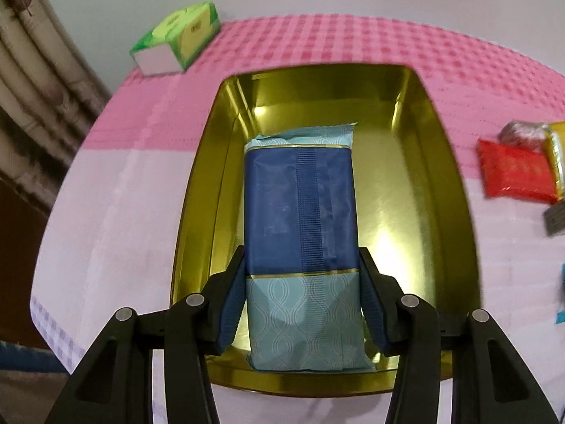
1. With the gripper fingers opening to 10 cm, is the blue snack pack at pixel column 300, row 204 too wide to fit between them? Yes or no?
no
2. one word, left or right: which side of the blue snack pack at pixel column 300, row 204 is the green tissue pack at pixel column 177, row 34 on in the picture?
left
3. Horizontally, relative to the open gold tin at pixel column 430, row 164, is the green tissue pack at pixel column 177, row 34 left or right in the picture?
left
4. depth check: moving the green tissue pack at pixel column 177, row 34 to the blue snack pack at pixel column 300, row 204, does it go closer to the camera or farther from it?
closer
